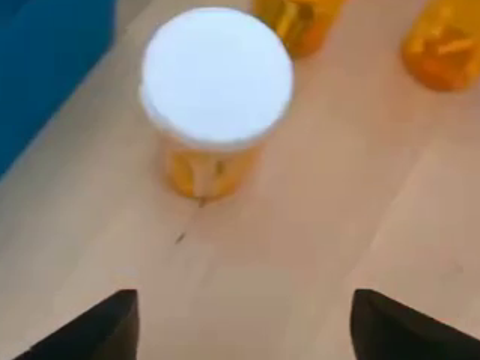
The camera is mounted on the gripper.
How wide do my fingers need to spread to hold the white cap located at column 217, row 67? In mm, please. Somewhere near 50 millimetres.
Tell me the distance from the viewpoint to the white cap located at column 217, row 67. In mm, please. It's about 157 millimetres away.
